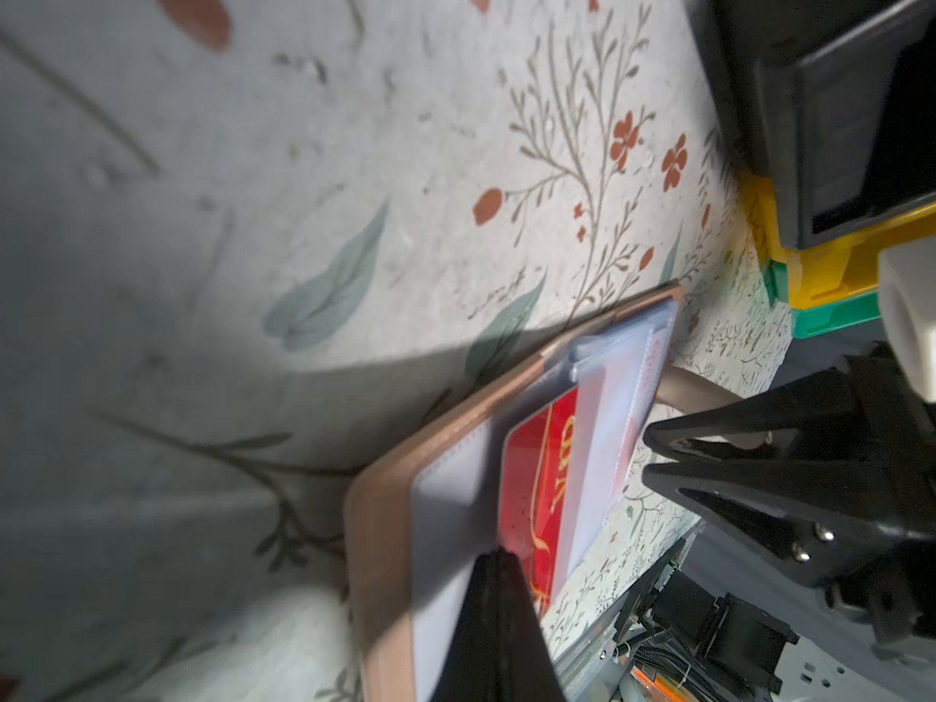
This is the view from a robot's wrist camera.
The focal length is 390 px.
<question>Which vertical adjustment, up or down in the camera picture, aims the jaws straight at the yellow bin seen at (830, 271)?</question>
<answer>up</answer>
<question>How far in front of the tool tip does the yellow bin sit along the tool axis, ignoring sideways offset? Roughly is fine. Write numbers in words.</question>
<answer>fifteen centimetres</answer>
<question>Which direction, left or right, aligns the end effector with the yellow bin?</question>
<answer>right</answer>
